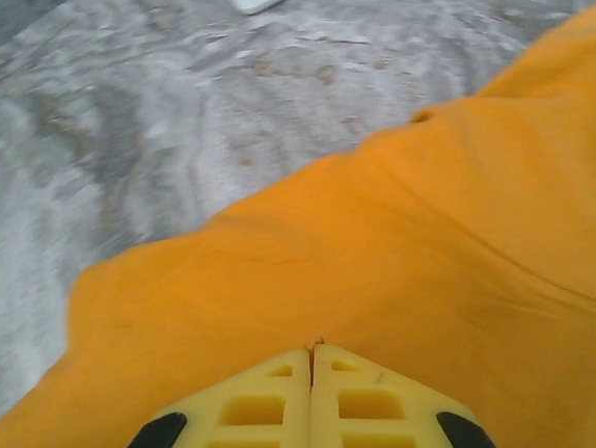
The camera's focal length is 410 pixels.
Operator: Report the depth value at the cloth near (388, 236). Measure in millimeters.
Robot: 175 millimeters.
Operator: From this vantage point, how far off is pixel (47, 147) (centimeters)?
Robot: 26.2 centimeters.
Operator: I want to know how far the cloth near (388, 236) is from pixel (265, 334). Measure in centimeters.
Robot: 6.7 centimeters.
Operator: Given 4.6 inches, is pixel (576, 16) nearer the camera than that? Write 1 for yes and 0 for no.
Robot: 0
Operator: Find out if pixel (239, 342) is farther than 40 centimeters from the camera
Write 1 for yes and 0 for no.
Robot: 0
